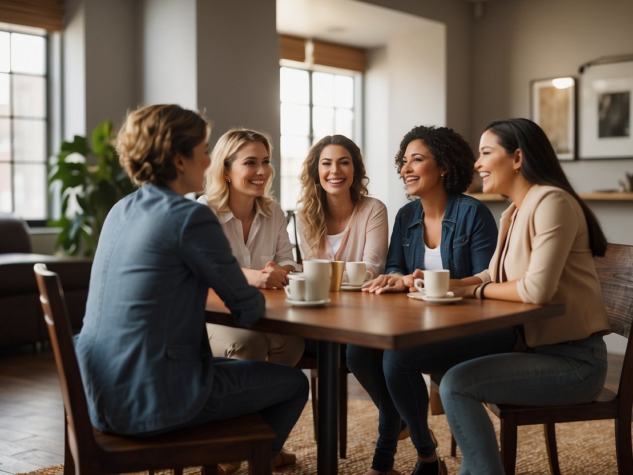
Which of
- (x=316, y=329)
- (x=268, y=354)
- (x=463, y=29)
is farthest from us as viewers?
(x=463, y=29)

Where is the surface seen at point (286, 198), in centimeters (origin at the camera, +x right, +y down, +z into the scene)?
(-29, -36, 689)

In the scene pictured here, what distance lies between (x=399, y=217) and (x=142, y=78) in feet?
10.8

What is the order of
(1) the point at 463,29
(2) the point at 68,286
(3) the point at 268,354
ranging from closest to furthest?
(3) the point at 268,354 → (2) the point at 68,286 → (1) the point at 463,29

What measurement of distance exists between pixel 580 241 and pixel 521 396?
423mm

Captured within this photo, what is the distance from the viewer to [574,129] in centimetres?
556

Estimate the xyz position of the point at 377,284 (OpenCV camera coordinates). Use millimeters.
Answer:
(171, 133, 2069)

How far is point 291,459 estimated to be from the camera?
263 cm

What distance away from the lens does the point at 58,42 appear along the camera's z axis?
17.7 feet

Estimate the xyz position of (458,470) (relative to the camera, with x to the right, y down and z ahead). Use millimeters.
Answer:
(495, 810, 2544)

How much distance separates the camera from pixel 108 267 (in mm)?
1588

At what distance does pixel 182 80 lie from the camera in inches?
191

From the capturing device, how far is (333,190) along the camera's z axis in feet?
8.79

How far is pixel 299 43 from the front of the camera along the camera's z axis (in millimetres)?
6574

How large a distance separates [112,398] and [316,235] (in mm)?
1270

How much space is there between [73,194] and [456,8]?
11.4 feet

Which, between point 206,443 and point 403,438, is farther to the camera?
point 403,438

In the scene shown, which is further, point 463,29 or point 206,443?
point 463,29

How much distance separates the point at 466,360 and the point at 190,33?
135 inches

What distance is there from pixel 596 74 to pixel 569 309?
13.4 feet

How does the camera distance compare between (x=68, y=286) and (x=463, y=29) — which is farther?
(x=463, y=29)

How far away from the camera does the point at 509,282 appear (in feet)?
6.11

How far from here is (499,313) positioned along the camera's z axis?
1632 millimetres
